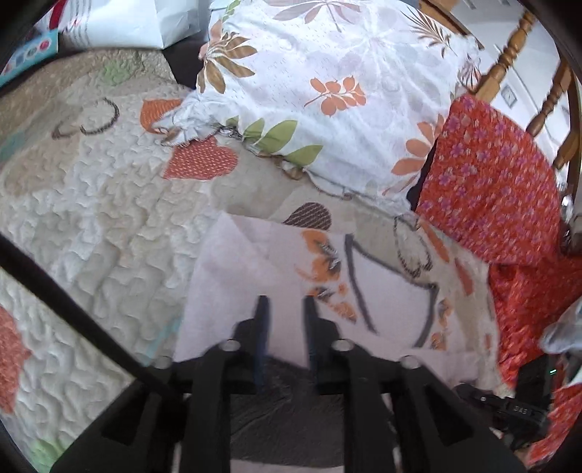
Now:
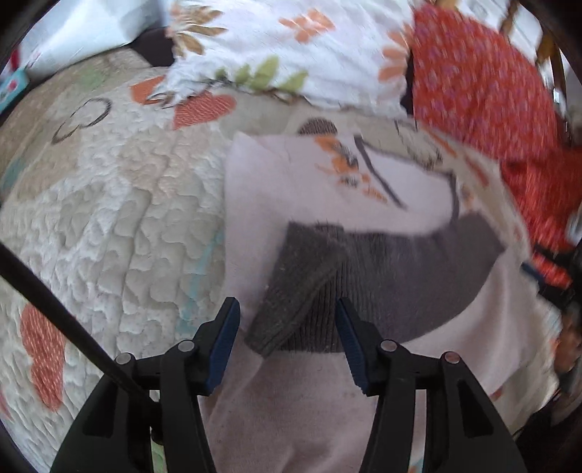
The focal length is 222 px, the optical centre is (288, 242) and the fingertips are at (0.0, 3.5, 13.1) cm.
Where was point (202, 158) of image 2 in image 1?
[180, 226]
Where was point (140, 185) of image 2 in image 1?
[112, 238]
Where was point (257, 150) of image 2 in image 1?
[237, 236]
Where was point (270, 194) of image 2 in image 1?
[235, 291]
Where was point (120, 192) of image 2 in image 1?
[91, 240]
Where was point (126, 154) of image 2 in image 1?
[110, 190]
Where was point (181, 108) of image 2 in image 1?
[180, 151]
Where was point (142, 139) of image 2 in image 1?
[129, 178]
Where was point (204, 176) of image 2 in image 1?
[177, 249]
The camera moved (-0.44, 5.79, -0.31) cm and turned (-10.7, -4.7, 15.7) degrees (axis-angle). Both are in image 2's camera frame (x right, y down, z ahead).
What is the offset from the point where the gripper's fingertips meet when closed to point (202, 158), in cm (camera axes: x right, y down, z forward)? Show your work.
Match in image 1: (180, 226)
Lens distortion: too large to triangulate
Depth ≈ 19.6 cm
Right of the camera ≈ -8.5 cm
Down from the camera ≈ -8.2 cm
From the fingertips = (right, down, depth) - fingertips = (-8.5, -8.2, 19.6) - (0.0, 3.5, 13.1) = (-8.5, -11.7, 6.5) cm
Between the fingers? no
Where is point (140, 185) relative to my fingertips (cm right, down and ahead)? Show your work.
Match in image 1: (112, 238)
Lens distortion: too large to triangulate
Depth ≈ 16.2 cm
Right of the camera ≈ -13.1 cm
Down from the camera ≈ -5.1 cm
From the fingertips = (right, down, depth) - fingertips = (-13.1, -5.1, 16.2) - (0.0, 3.5, 13.1) = (-13.1, -8.6, 3.1) cm
Between the fingers? no
